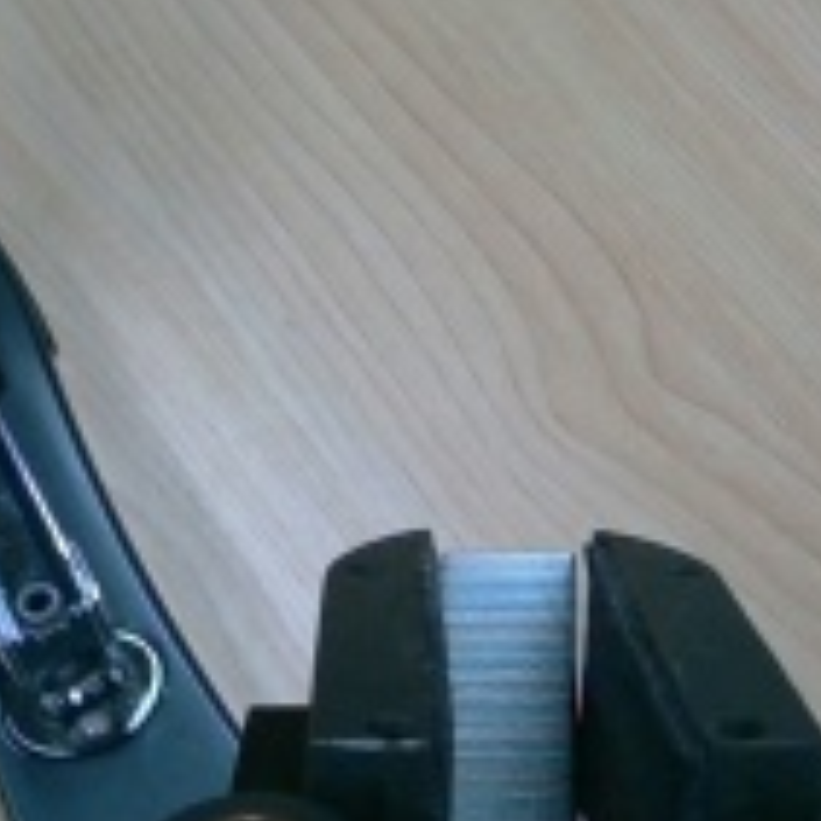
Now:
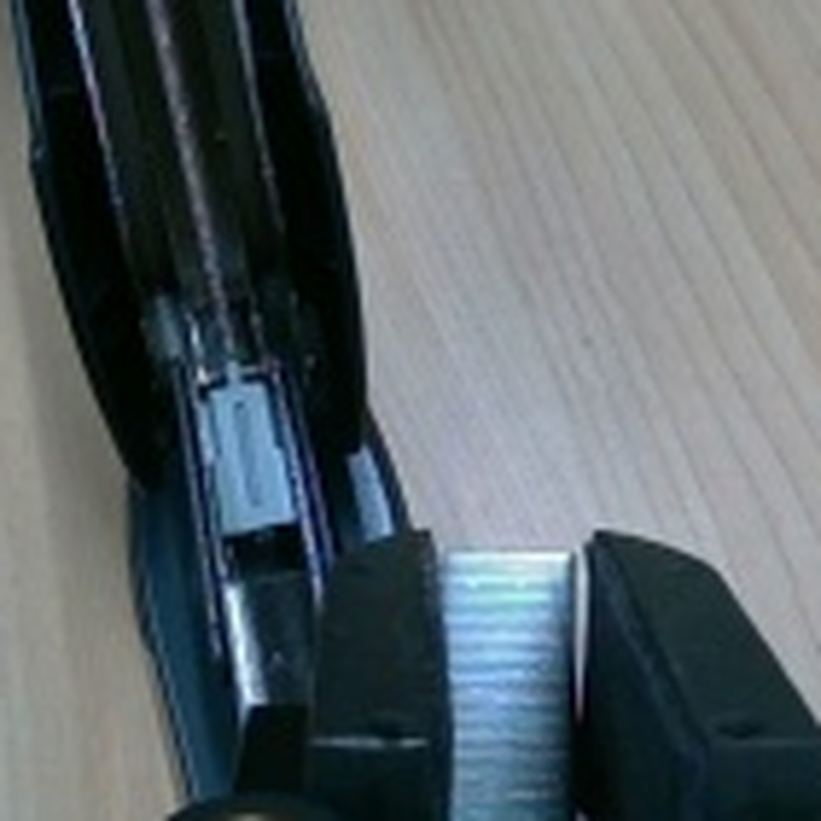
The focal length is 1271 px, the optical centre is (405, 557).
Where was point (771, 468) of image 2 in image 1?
[332, 184]
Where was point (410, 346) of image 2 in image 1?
[0, 159]
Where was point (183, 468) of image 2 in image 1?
out of view
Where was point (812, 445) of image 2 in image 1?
[362, 159]
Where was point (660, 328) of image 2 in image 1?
[216, 99]
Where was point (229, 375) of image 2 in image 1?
out of view
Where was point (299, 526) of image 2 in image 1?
out of view
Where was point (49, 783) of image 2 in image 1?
out of view
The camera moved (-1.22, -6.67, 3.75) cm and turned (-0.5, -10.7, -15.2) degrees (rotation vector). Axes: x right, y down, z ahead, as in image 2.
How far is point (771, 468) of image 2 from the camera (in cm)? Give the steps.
Match in image 1: (332, 184)
Lens distortion: small
Corrected for the turn = (332, 184) rotated by (0.5, 10.7, 15.2) degrees = (672, 192)
Parallax in y = 192 − 468 = -276 px
Pixels from centre = 192 − 557 = -365 px
Depth = (focal length × move down − pixels from centre × move ahead) ÷ parallax = (1271 × (-6.67) − (-365) × 3.75) ÷ (-276) = (-8477.57 − (-1368.75)) ÷ (-276) = -7108.82 ÷ (-276) = 25.8 cm
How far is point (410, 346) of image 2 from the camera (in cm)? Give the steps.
Match in image 1: (0, 159)
Lens distortion: small
Corrected for the turn = (0, 159) rotated by (0.5, 10.7, 15.2) degrees = (361, 101)
Parallax in y = 101 − 346 = -245 px
Pixels from centre = 101 − 557 = -456 px
Depth = (focal length × move down − pixels from centre × move ahead) ÷ parallax = (1271 × (-6.67) − (-456) × 3.75) ÷ (-245) = (-8477.57 − (-1710)) ÷ (-245) = -6767.57 ÷ (-245) = 27.6 cm
